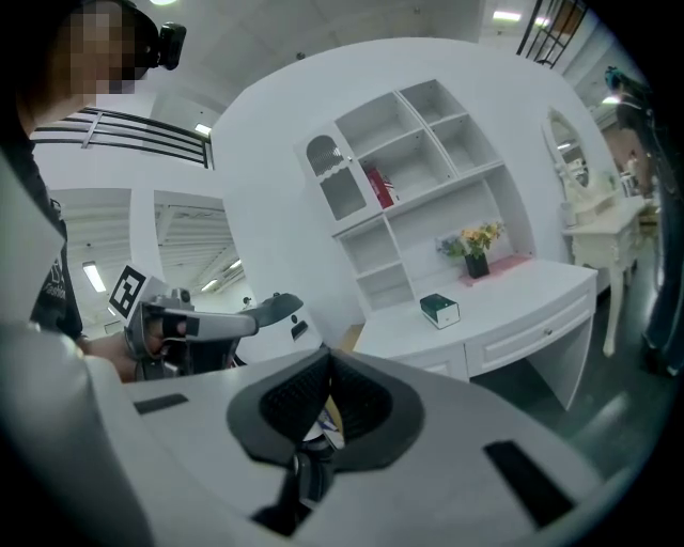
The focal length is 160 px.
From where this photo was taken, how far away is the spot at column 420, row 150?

76.2 centimeters

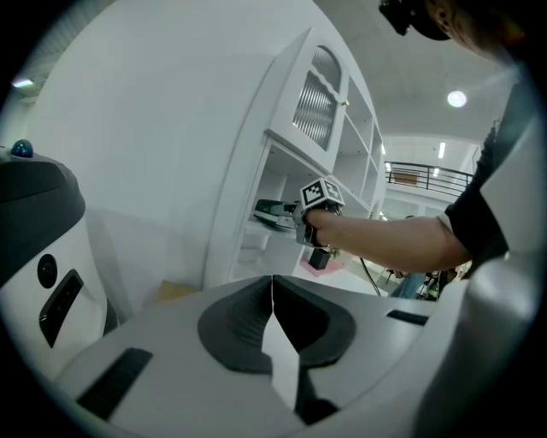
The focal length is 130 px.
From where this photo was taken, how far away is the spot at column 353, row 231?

22.6 centimeters

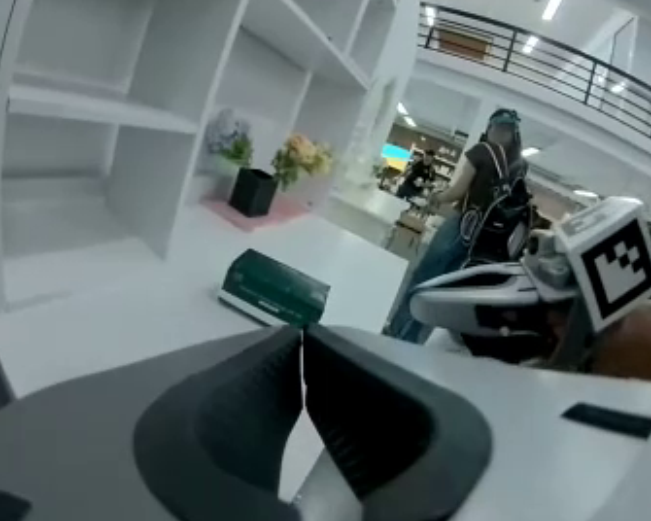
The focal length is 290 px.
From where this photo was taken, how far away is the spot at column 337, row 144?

102.0 centimeters

